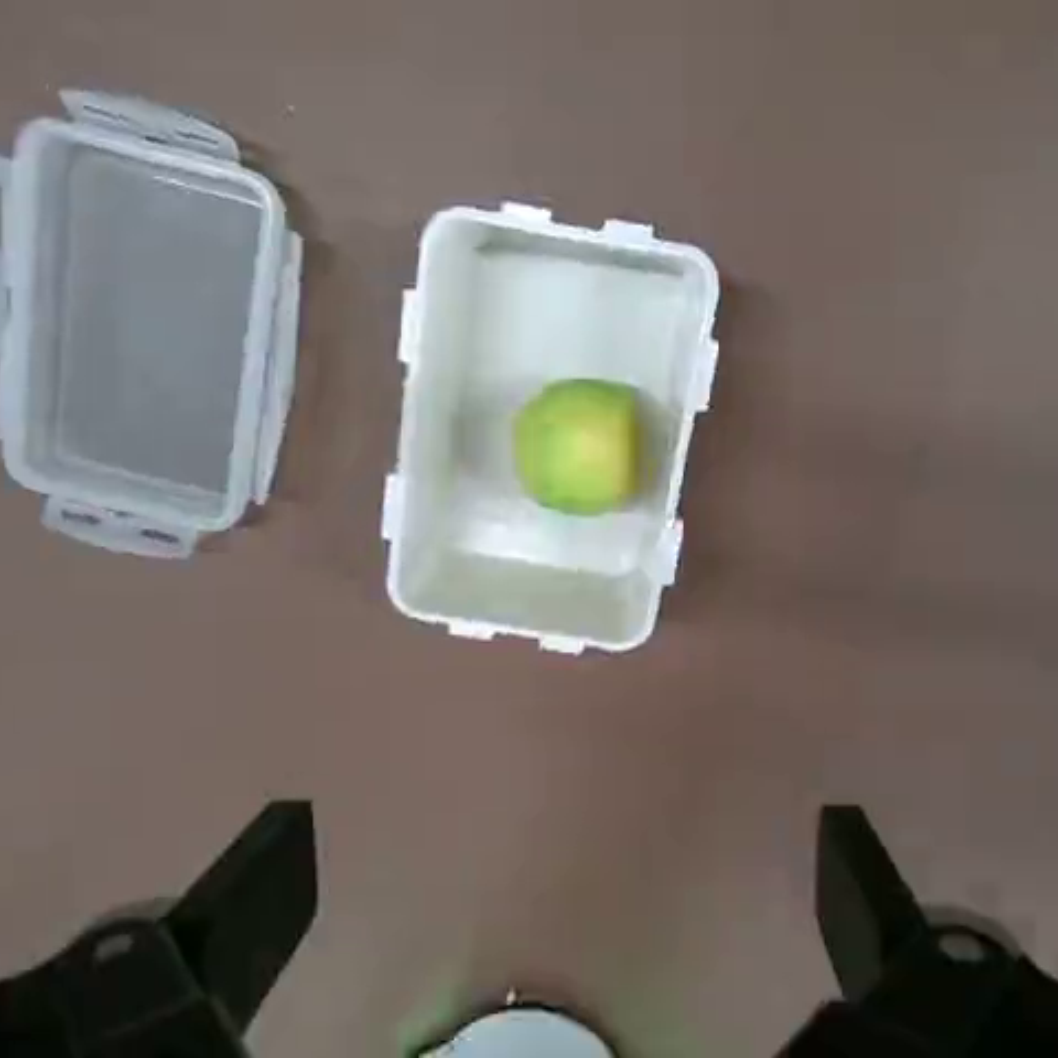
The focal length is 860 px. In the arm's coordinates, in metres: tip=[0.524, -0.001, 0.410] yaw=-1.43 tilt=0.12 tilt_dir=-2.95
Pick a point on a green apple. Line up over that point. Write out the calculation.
Green apple: pixel (580, 448)
Spot straight below the gripper: (607, 481)
Error right in the picture ≈ -0.014 m
Error up in the picture ≈ 0.019 m
Picture right, in the arm's axes = (cos(yaw), sin(yaw)) = (cos(-1.43), sin(-1.43)) = (0.140, -0.990)
Picture up, in the arm's axes = (-sin(yaw), cos(yaw)) = (0.990, 0.140)
Move = error right × picture right + error up × picture up = -0.014 × (0.140, -0.990) + 0.019 × (0.990, 0.140) = (0.017, 0.017) m
New position = tip + move = (0.524, -0.001) + (0.017, 0.017) = (0.541, 0.016) m
Distance to move = √(0.017² + 0.017²) = 0.024 m
Lined up to begin with (within 0.02 m)? 0.024 ≥ 0.02, so no
